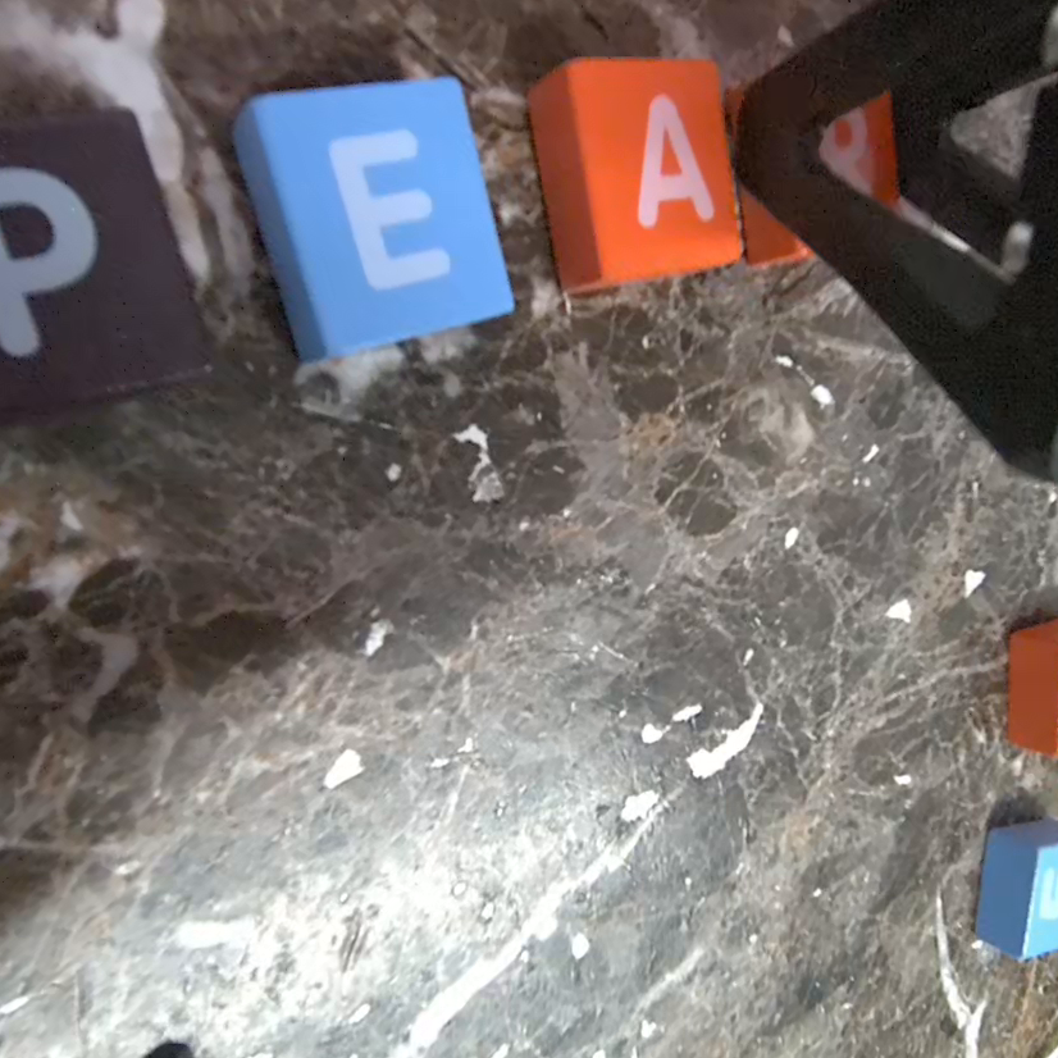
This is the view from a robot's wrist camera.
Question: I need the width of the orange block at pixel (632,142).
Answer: 3.2 cm

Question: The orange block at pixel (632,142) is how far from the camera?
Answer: 13.5 cm

